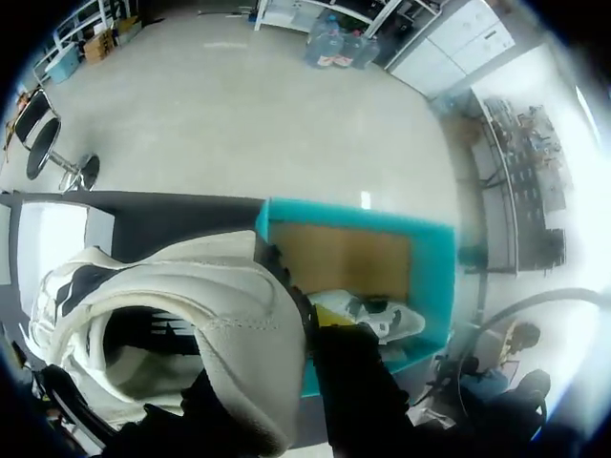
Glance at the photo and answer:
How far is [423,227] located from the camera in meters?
0.357

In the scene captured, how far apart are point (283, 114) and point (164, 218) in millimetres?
1265

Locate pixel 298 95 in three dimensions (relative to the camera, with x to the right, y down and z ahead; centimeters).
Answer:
(-0.8, -108.1, 134.2)

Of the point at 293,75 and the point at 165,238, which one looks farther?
the point at 293,75

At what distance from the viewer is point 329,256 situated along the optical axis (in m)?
0.413

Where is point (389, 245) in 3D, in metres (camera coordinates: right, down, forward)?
(0.220, 0.034, 0.460)

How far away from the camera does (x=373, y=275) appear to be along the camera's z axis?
0.440m

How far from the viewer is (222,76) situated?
117.6 cm

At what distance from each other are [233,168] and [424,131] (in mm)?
2088

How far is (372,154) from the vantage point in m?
1.476

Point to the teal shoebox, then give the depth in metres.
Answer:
[434,277], 0.388 metres

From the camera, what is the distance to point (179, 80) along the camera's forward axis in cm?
106.2

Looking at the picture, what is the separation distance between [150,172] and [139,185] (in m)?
0.108

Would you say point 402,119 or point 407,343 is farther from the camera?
point 402,119

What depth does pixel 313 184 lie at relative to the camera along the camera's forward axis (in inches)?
50.82

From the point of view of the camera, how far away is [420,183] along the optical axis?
1.619 metres

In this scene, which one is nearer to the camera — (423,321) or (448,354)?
(423,321)

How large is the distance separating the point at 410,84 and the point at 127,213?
306.7 cm

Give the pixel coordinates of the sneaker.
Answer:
(191, 316)
